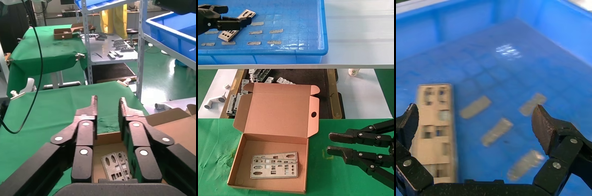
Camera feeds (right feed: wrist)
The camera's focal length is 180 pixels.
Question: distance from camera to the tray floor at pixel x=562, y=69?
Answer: 32.9 cm

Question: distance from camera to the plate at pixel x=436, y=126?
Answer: 21.1 cm

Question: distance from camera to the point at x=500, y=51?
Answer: 33.7 cm

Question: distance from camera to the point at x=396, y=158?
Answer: 8.3 cm

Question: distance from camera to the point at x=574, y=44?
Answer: 35.1 cm

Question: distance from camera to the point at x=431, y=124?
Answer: 21.2 cm

